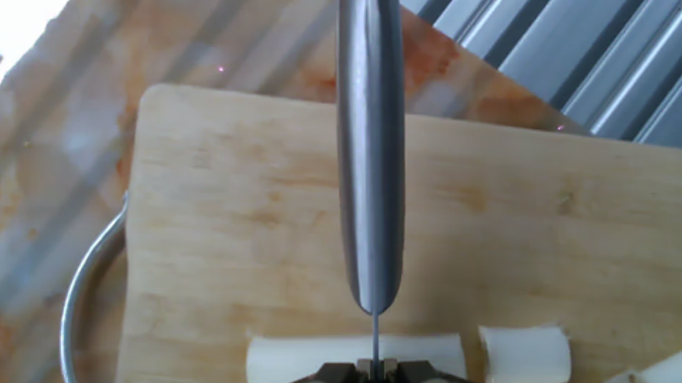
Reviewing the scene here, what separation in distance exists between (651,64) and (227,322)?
24.6cm

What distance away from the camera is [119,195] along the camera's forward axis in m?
0.321

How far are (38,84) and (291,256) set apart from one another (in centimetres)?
14.8

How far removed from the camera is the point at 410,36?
319 mm

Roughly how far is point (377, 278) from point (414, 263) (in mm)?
141

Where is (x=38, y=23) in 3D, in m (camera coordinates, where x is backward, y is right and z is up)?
(-0.322, -0.145, 0.081)

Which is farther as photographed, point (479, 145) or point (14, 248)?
point (14, 248)

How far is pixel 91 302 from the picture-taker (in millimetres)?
319

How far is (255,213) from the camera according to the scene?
11.85 inches

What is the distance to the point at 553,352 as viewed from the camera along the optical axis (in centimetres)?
28.4

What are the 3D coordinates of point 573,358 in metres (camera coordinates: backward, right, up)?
(-0.298, 0.110, -0.079)

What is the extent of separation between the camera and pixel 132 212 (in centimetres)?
30.3

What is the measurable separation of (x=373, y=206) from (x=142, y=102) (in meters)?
0.183

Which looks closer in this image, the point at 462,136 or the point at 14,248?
the point at 462,136

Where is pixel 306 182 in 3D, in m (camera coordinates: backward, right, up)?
(-0.300, -0.016, 0.004)

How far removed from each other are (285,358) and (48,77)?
177 millimetres

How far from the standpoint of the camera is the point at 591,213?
297mm

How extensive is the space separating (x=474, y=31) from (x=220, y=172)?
0.471 feet

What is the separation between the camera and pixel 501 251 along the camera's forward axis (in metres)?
0.298

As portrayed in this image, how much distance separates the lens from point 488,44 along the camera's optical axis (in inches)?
12.59
